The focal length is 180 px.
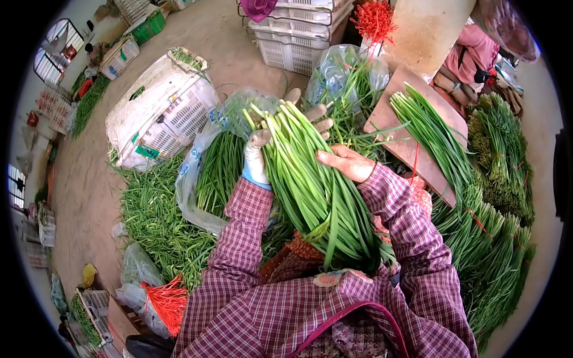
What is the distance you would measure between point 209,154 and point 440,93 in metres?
1.572

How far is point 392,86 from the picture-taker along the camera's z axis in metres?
0.506

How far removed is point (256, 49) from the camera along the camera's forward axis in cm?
104.8

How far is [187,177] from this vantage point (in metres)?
0.641

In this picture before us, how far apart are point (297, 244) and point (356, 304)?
1.140ft

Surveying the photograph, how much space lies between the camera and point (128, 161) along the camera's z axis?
604 mm

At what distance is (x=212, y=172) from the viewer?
0.697 metres

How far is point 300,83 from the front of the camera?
97.7 cm

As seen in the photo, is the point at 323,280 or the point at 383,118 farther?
the point at 383,118

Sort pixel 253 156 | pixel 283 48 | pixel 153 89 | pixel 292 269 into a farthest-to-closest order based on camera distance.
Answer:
pixel 283 48
pixel 153 89
pixel 292 269
pixel 253 156

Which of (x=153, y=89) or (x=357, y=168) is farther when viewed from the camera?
(x=153, y=89)

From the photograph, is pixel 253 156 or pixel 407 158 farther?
pixel 407 158

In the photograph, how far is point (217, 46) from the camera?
113.4cm

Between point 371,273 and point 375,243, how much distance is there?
0.086m

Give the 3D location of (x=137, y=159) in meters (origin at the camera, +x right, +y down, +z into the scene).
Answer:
(-0.753, -0.076, 0.683)

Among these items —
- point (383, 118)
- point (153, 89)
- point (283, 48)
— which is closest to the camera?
point (383, 118)

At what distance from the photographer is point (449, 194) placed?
16.68 inches

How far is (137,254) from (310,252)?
887 mm

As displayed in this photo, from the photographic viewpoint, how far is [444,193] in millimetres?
427

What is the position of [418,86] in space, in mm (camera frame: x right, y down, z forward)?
(512, -347, 523)

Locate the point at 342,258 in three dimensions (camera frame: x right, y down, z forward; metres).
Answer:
(0.114, 0.176, 0.347)

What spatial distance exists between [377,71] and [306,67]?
1.652ft

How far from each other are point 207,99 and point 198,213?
0.557 metres
